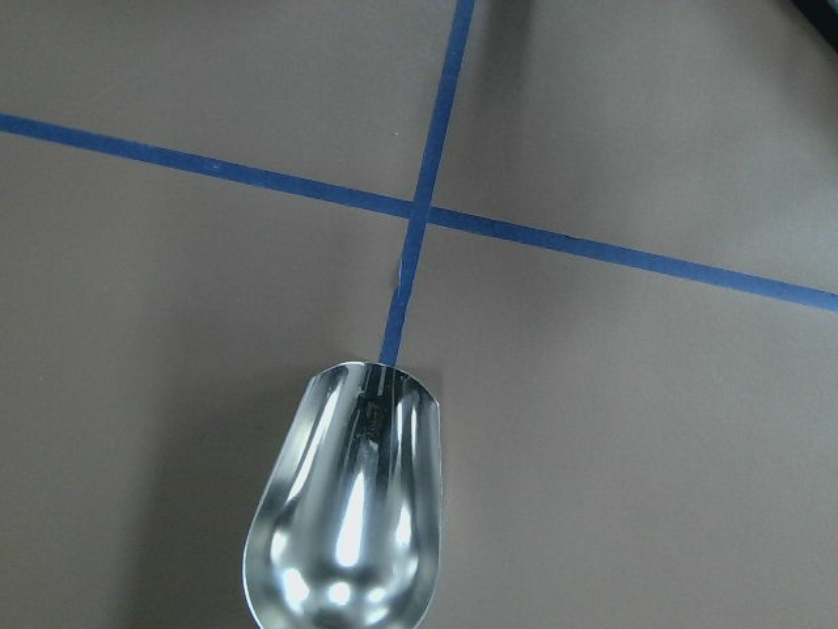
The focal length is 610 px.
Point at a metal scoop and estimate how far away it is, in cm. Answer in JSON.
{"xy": [342, 549], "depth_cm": 30.5}
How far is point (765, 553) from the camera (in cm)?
34.4
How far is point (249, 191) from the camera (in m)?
0.341
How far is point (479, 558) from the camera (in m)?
0.339
